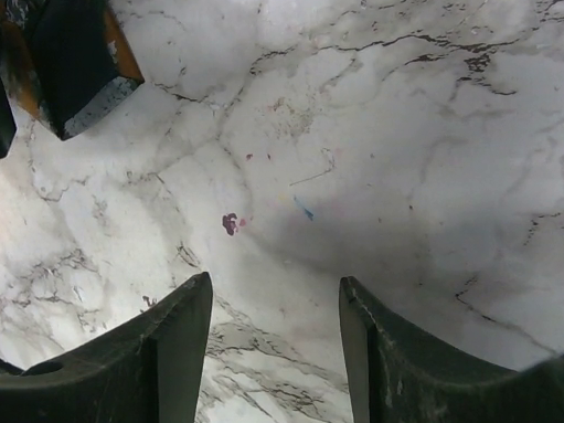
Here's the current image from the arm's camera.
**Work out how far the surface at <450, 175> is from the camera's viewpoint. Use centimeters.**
12.1 cm

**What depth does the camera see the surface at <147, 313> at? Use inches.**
4.3 in

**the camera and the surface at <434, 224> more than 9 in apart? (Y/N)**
N

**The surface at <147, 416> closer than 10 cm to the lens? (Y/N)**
Y

